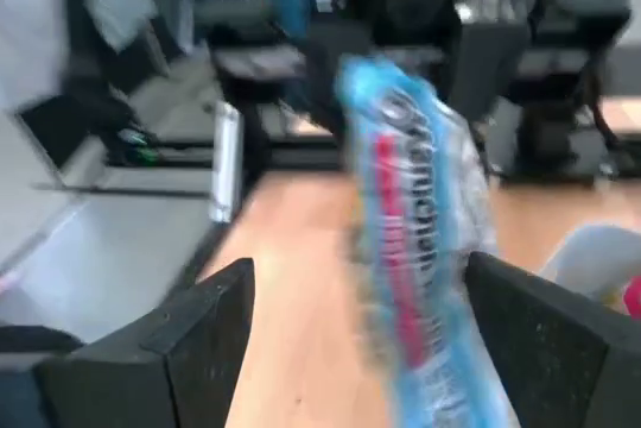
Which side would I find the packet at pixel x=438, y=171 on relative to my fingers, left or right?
It's right for the packet at pixel x=438, y=171.

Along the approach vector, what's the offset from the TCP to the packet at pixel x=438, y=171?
I'd say 0.7 centimeters.

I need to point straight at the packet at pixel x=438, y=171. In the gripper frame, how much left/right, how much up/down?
Shift 2.2 centimeters to the right and 3.0 centimeters up.

